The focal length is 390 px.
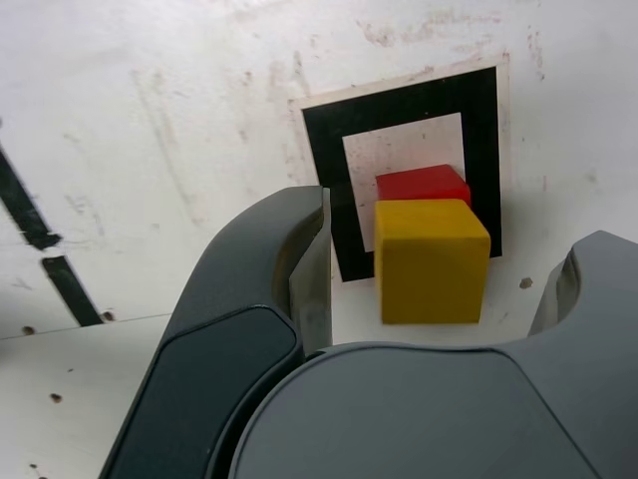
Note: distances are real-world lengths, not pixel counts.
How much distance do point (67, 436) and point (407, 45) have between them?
0.40 metres

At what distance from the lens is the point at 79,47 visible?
196 millimetres

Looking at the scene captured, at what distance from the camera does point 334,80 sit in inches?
7.74

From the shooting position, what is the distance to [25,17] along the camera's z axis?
0.19 meters

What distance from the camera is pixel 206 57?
0.640 ft

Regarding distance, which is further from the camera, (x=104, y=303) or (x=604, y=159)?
(x=104, y=303)

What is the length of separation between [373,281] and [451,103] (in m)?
0.11

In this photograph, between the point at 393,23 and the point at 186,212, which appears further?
the point at 186,212

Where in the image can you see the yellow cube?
(431, 263)

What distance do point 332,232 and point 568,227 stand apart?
0.14 metres

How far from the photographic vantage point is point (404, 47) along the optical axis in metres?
0.19

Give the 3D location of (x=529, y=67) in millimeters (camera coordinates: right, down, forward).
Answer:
(105, -84, 189)

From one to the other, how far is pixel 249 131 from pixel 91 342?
0.20 meters

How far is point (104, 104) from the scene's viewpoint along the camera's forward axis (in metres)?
0.21

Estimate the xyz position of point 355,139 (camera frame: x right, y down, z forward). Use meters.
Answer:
(0.021, -0.054, 0.209)

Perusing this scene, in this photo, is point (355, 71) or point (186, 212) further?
point (186, 212)

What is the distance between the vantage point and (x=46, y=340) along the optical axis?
0.29 m

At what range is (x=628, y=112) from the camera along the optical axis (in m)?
0.20
